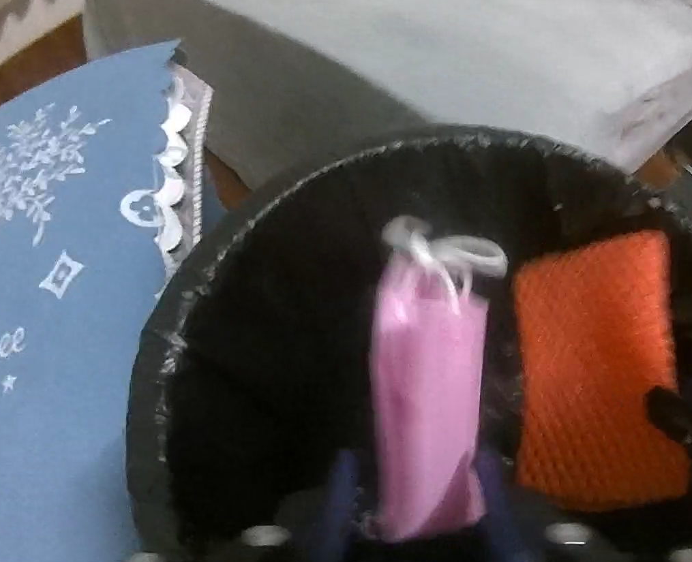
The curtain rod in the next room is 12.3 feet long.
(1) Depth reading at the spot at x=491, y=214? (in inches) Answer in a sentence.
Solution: I'd estimate 10.0 inches.
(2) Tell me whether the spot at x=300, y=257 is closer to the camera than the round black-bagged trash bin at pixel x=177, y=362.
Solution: No.
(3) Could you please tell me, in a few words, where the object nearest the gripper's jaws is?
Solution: In or over a round, black-lined container
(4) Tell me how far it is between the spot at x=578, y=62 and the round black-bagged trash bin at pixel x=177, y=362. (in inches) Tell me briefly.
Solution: Roughly 21.0 inches.
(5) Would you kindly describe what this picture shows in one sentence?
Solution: A gripper is positioned by a pink pouch with white ties, with an orange textured item beside it, at a round black-lined container next to a blue cloth with white patterns.
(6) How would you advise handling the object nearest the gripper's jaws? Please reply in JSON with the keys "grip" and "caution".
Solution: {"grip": "Close the jaws gently on both sides of the body", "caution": "Avoid snagging the loose ties at the top"}
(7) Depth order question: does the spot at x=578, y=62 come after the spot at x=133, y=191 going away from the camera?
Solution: Yes.
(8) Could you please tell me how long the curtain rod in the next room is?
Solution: The curtain rod is 12.3 feet long.
